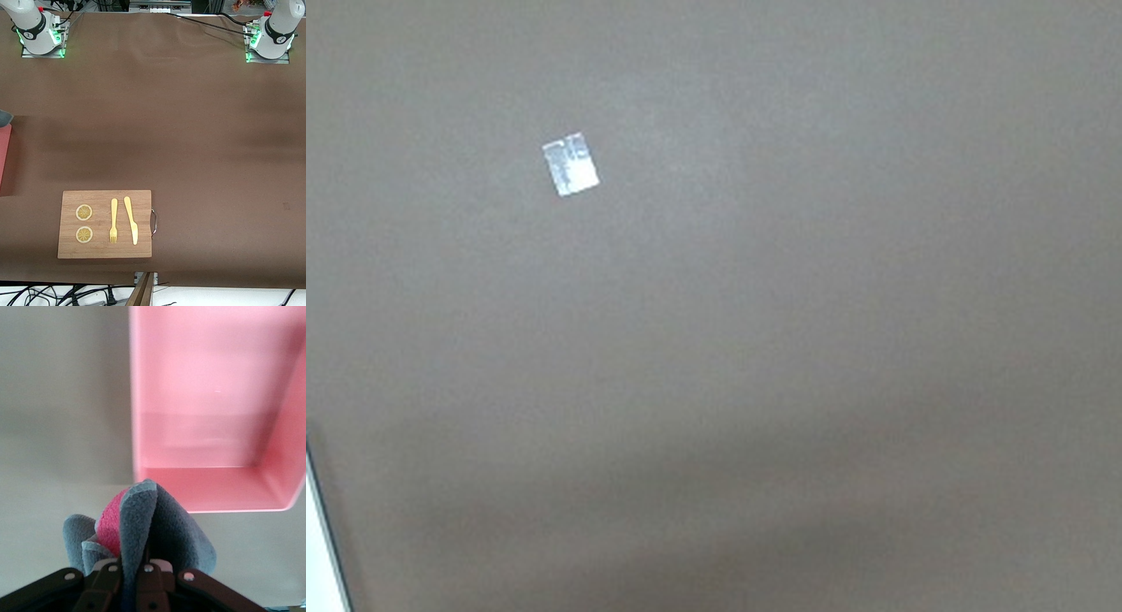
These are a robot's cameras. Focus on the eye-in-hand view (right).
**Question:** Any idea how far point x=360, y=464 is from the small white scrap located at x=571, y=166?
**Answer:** 21.5 cm.

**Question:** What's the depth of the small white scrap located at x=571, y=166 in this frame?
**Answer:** 51.7 cm.

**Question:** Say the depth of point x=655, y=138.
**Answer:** 51.8 cm.

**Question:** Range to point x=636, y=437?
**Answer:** 52.2 cm.

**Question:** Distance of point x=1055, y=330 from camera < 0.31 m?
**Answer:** No.

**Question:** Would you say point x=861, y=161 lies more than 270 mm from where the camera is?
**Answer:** Yes.

